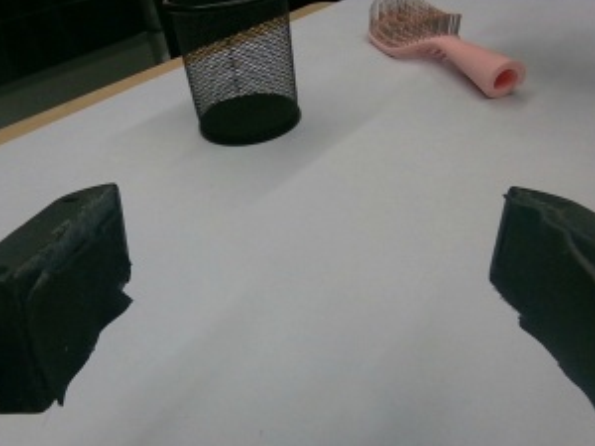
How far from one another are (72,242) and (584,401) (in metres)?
0.169

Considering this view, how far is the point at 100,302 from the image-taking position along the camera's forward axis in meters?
0.083

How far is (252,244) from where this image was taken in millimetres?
233

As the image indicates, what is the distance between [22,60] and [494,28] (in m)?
1.632

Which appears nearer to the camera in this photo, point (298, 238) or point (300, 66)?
point (298, 238)

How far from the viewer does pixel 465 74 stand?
1.201 ft

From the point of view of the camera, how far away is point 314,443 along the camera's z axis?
0.484 ft

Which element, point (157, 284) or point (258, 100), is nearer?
point (157, 284)

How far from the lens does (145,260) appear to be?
0.230 meters

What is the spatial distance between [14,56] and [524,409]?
72.29 inches

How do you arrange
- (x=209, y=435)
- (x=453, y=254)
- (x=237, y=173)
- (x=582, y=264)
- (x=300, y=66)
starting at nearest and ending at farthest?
(x=582, y=264), (x=209, y=435), (x=453, y=254), (x=237, y=173), (x=300, y=66)

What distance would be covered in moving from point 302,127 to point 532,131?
16.1cm

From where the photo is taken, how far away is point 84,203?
0.275ft

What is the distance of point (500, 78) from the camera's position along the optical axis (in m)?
0.341

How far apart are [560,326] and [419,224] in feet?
0.509

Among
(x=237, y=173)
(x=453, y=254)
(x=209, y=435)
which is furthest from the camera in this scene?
(x=237, y=173)

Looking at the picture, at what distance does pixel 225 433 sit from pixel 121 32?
1.922 metres

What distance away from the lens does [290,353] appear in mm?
177

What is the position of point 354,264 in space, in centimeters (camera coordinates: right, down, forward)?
(2.8, 2.1, 21.4)

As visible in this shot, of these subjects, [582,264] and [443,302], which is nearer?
[582,264]

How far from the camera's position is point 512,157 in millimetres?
275

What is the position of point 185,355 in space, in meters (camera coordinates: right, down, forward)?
(-0.047, 0.056, 0.180)

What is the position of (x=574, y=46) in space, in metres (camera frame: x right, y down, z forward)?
(0.258, -0.165, 0.409)
